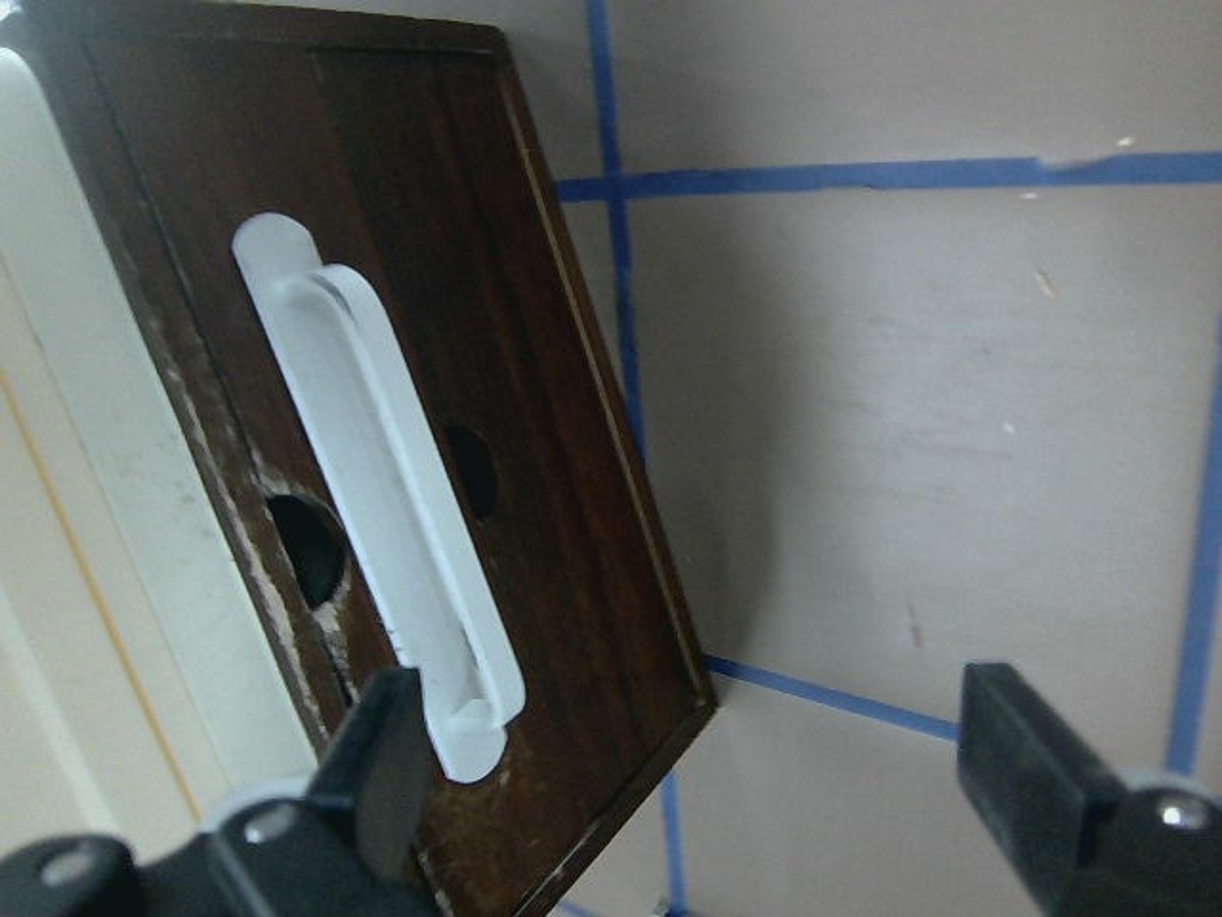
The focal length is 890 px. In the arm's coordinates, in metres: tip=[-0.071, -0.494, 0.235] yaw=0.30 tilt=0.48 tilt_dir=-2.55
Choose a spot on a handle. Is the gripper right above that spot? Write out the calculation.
Handle: pixel (325, 319)
Going straight down, the gripper lands at: (931, 373)
Offset right in the image ≈ -0.160 m
Offset up in the image ≈ 0.039 m
Image right, in the arm's axes = (cos(yaw), sin(yaw)) = (cos(0.30), sin(0.30)) = (0.955, 0.296)
Image up, in the arm's axes = (-sin(yaw), cos(yaw)) = (-0.296, 0.955)
Move = offset right × image right + offset up × image up = -0.160 × (0.955, 0.296) + 0.039 × (-0.296, 0.955) = (-0.164, -0.010) m
New position = tip + move = (-0.071, -0.494) + (-0.164, -0.010) = (-0.235, -0.504) m
Length of the move = √((-0.164)² + (-0.010)²) = 0.164 m
Lined up (within 0.02 m)? 0.164 ≥ 0.02, so no
